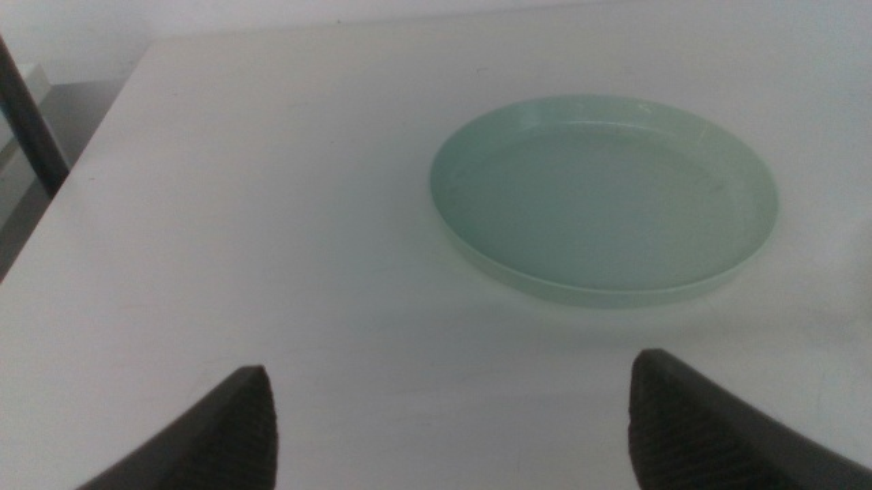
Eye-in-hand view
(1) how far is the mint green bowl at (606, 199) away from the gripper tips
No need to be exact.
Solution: roughly 265 millimeters
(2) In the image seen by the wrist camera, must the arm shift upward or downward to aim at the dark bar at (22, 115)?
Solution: up
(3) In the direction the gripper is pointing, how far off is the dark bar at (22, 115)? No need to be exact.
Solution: roughly 283 millimeters
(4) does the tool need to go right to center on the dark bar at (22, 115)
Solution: no
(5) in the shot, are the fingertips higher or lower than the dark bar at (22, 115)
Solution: lower
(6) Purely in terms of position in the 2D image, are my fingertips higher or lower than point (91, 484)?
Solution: higher
